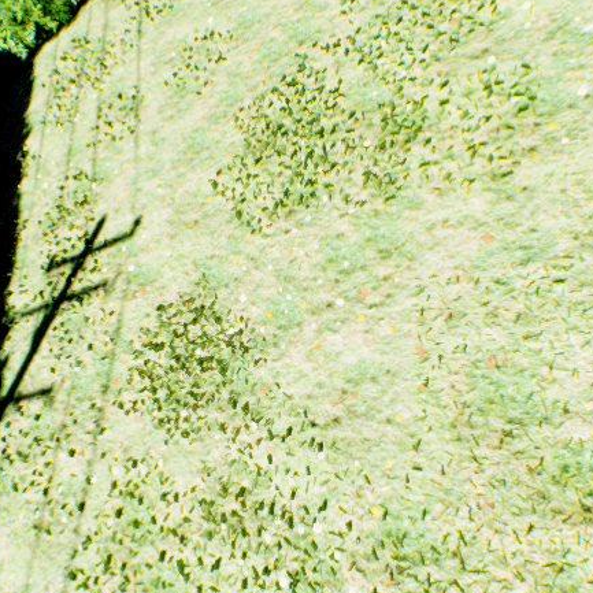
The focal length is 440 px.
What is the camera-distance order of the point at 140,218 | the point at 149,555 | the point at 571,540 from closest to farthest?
the point at 571,540 → the point at 149,555 → the point at 140,218

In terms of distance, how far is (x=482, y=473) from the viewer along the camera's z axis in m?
3.35

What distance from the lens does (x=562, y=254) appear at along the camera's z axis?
3.86 m

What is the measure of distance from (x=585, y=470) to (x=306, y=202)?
155 inches

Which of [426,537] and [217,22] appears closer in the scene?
[426,537]

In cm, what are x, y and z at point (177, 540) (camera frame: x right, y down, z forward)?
(-124, 255, 427)

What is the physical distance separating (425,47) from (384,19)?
3.31 ft

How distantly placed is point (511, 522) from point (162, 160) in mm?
6824

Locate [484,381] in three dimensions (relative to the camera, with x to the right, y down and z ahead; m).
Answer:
(1.59, 0.74, 3.66)

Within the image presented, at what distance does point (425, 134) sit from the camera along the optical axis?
5.03 metres

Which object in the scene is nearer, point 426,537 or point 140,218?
point 426,537

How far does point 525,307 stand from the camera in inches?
149

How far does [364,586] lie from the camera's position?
10.9 ft

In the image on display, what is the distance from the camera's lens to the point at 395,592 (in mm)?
3224

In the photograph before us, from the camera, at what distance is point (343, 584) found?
11.0ft

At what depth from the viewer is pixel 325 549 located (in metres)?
3.55

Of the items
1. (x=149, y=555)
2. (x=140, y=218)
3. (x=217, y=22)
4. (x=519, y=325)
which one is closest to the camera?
(x=519, y=325)

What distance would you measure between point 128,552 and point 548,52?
6.88 meters

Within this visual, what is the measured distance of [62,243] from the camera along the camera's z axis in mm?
7726

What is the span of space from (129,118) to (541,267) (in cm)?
736

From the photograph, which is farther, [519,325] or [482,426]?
[519,325]

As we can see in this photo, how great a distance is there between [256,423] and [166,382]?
142 centimetres

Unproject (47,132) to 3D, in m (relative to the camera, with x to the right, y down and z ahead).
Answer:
(-5.32, -3.42, 9.84)
